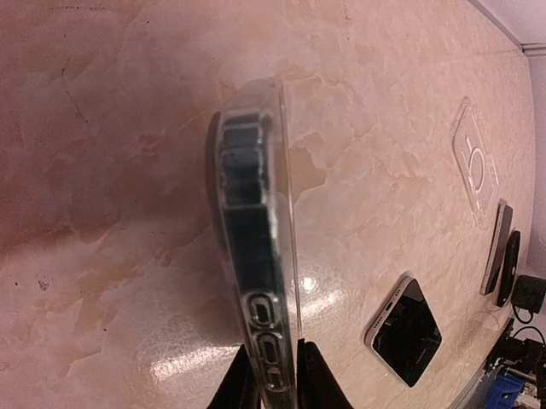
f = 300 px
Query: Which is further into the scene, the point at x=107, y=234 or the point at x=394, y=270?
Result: the point at x=394, y=270
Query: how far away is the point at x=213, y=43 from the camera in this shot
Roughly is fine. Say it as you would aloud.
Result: thirteen centimetres
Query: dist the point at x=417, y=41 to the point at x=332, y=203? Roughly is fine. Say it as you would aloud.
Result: seventeen centimetres
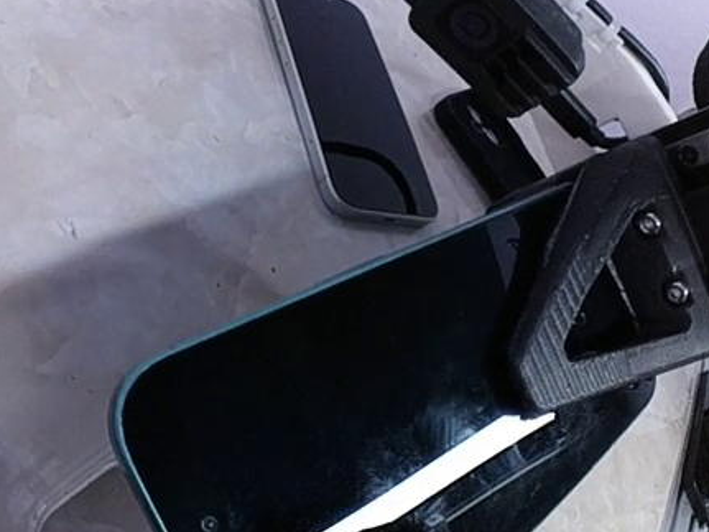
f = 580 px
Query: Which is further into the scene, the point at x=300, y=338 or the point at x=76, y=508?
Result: the point at x=76, y=508
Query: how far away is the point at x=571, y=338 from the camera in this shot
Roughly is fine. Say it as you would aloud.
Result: thirteen centimetres
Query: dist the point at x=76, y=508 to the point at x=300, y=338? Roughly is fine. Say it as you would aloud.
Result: eight centimetres
